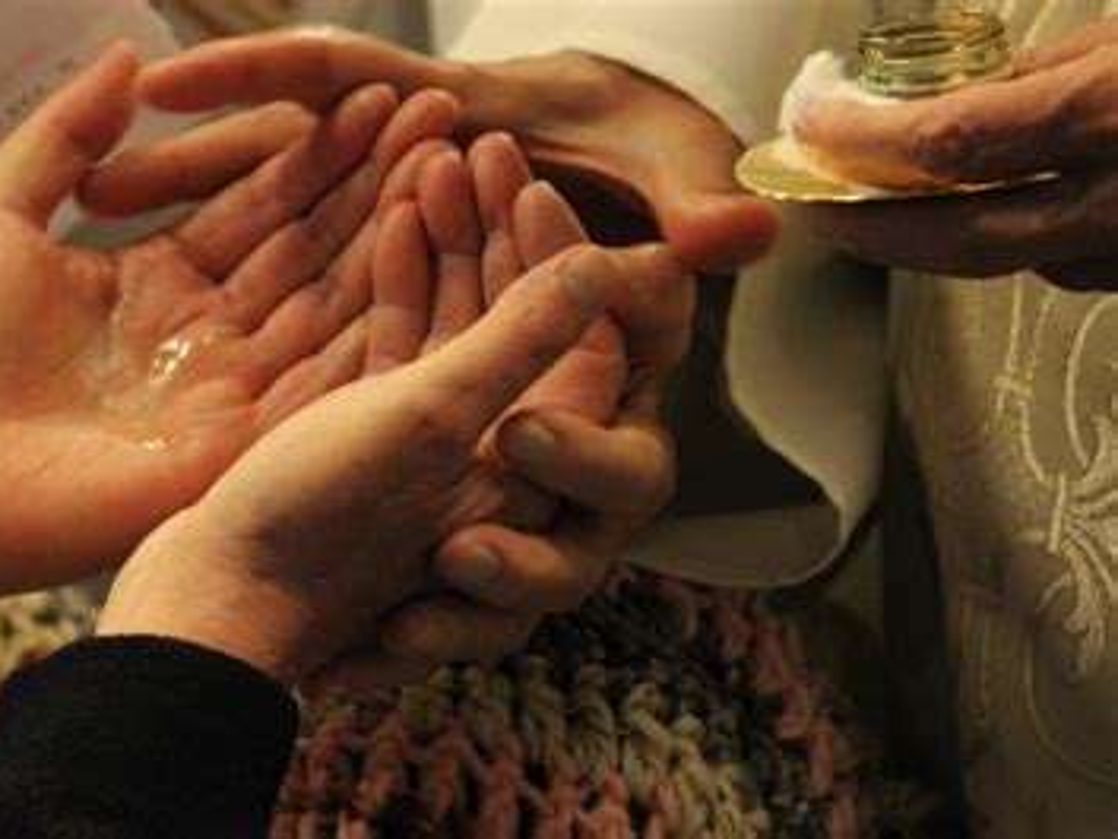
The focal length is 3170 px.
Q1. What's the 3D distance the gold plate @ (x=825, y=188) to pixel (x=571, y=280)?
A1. 9.7 centimetres

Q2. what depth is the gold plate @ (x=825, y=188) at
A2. 101.5 centimetres

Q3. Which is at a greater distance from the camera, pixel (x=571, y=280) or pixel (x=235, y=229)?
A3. pixel (x=235, y=229)

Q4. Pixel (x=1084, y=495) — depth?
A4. 113.0 centimetres

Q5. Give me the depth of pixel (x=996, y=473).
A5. 118.5 centimetres

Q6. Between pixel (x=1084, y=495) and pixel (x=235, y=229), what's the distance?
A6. 35.2 centimetres

